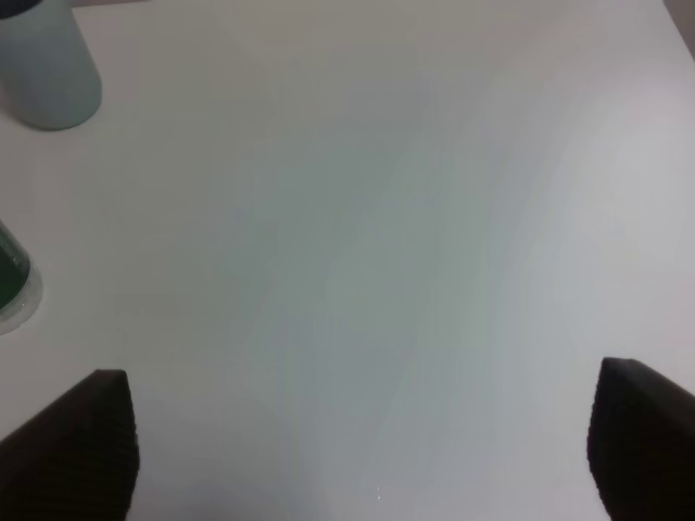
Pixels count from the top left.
[INFO] lens-to-spot at pixel (x=188, y=226) distance: 45.4 centimetres
[INFO] sensor-to-teal cup seen at (x=43, y=64) distance: 44.8 centimetres
[INFO] camera depth of the spot at pixel (x=162, y=492): 35.4 centimetres
[INFO] lens-to-drink seen at (x=13, y=283) distance: 39.8 centimetres
[INFO] the spot at pixel (x=403, y=342) distance from viewpoint: 40.6 centimetres
